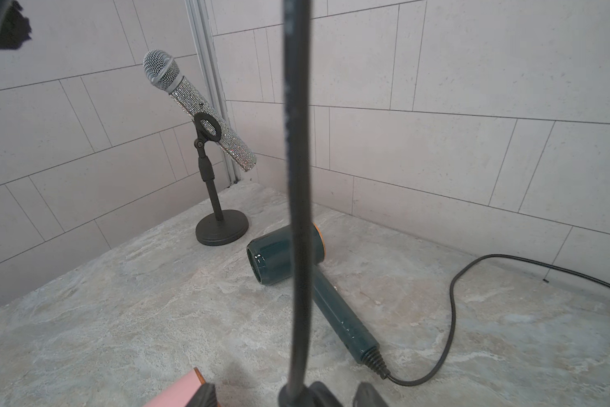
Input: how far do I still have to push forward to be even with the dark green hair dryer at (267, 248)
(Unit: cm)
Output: 31.4 cm or so.
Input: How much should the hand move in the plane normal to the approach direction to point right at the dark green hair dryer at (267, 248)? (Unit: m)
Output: You'd move 0.029 m left and 0.119 m down.
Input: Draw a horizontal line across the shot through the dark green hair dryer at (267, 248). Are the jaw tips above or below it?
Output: In the shot, the jaw tips are below the dark green hair dryer at (267, 248).
